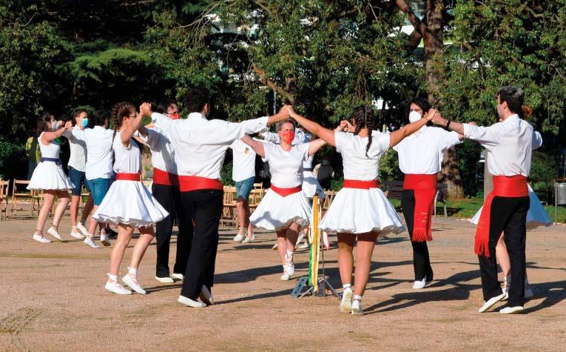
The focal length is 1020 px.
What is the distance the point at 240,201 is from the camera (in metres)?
18.0

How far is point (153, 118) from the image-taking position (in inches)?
409

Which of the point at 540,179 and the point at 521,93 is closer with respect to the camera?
the point at 521,93

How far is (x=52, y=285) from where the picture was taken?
1122cm

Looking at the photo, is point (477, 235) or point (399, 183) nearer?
point (477, 235)

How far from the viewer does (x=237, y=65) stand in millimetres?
35526

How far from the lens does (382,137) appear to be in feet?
31.4

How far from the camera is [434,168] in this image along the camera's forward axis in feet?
38.4

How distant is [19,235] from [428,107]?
9933 mm

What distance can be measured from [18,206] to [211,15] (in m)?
10.6

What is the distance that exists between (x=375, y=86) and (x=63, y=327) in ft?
73.5

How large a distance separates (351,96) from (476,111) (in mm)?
4127

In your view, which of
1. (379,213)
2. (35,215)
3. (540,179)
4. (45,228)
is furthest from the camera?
(540,179)

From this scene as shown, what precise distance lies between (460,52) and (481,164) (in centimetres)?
898

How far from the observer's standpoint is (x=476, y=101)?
27322 mm

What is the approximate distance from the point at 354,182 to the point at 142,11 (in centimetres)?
3031

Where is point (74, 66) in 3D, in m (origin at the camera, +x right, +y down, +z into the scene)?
(-7.43, -3.90, 36.31)

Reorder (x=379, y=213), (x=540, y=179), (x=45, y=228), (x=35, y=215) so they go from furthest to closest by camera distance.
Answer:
(x=540, y=179), (x=35, y=215), (x=45, y=228), (x=379, y=213)

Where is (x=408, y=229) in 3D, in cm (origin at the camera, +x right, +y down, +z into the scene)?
(147, 62, 1184)

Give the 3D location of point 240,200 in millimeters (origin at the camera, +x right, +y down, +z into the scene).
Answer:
(-749, 434, 18078)

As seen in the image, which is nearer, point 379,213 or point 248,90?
point 379,213

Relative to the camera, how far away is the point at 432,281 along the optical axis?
12224 millimetres

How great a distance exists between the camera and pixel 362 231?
935cm
